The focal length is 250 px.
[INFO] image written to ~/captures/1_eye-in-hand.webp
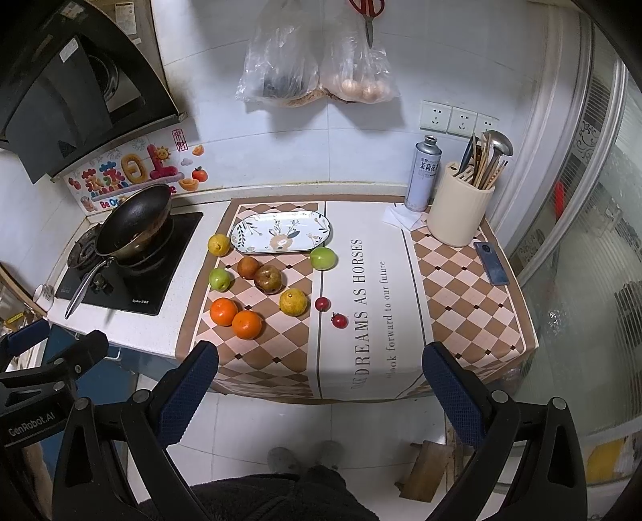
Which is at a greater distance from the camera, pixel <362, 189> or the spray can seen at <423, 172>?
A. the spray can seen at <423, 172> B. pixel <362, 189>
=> B
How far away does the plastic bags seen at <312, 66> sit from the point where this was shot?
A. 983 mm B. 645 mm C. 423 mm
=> C
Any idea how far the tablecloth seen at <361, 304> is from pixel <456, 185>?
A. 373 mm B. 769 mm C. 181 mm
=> A
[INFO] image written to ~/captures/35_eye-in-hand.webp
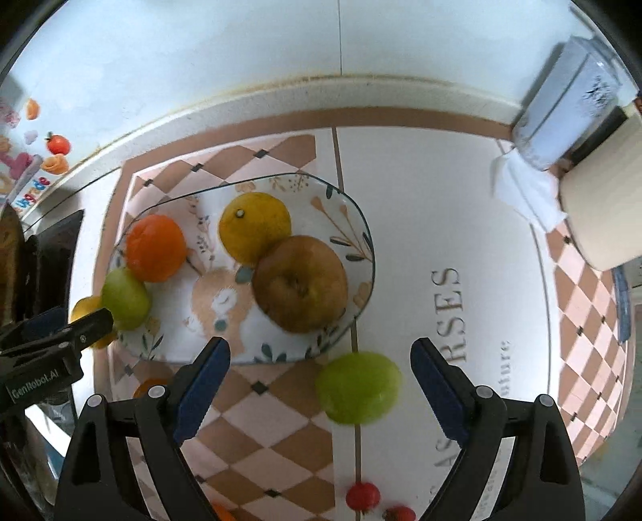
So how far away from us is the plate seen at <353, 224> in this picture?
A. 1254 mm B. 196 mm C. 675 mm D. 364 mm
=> B
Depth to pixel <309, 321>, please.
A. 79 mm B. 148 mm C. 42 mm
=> B
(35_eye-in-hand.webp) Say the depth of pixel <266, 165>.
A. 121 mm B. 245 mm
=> B
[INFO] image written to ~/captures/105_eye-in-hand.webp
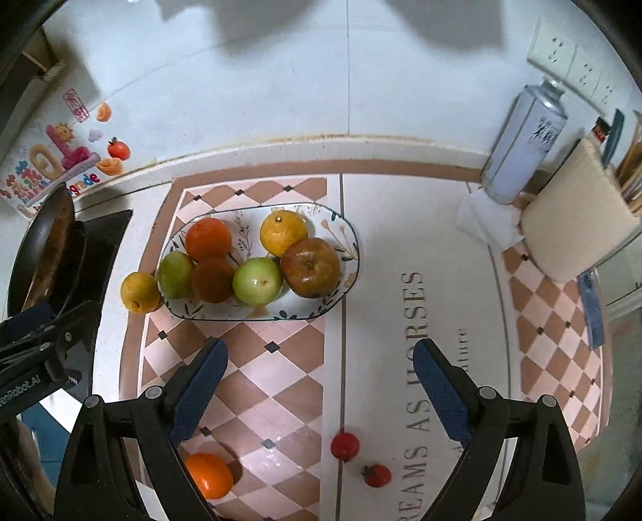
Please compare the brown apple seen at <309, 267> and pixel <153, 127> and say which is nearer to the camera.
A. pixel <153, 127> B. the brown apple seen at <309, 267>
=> B
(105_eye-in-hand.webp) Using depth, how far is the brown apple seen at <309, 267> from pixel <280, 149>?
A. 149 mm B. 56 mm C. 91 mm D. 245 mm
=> D
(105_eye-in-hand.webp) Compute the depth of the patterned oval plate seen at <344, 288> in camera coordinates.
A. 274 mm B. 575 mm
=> A
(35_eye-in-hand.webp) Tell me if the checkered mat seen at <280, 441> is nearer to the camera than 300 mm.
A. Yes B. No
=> A
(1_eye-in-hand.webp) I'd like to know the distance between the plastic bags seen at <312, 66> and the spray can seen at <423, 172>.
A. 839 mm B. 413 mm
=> B
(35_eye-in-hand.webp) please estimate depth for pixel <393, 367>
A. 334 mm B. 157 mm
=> B
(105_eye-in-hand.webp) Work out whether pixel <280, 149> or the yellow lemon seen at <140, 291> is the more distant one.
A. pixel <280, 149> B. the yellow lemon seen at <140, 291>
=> A
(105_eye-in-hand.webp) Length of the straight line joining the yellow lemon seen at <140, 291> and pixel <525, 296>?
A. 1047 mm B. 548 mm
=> B
